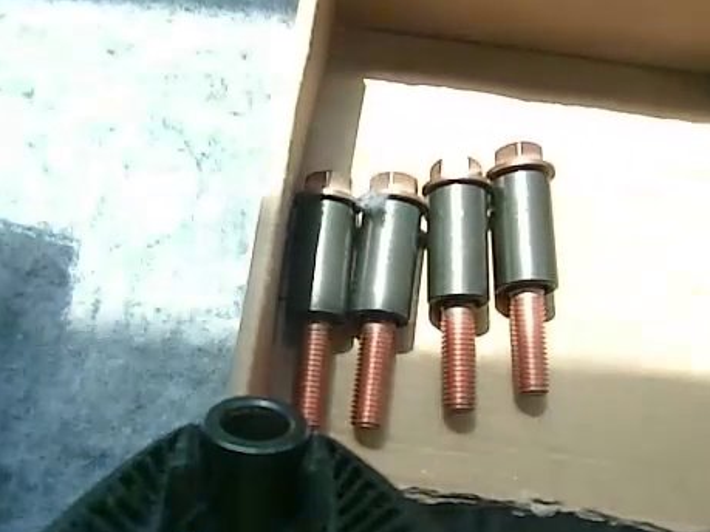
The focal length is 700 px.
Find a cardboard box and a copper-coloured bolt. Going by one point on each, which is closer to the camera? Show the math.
Cardboard box: pixel (619, 57), depth ≈ 23.3 cm
Copper-coloured bolt: pixel (379, 336), depth ≈ 19.8 cm
Compare the depths: 19.8 < 23.3
Closer to the camera: copper-coloured bolt
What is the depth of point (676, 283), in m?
0.215
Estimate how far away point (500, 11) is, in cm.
22.1
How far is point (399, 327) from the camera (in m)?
0.204
